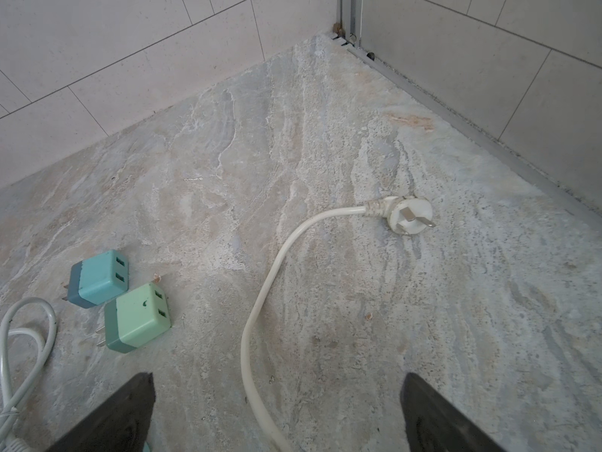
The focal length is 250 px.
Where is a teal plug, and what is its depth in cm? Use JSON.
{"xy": [137, 316], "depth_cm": 21.1}
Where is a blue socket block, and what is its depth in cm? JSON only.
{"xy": [99, 275], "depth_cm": 24.3}
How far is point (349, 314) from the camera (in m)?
0.197
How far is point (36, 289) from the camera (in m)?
0.292
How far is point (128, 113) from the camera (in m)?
0.447
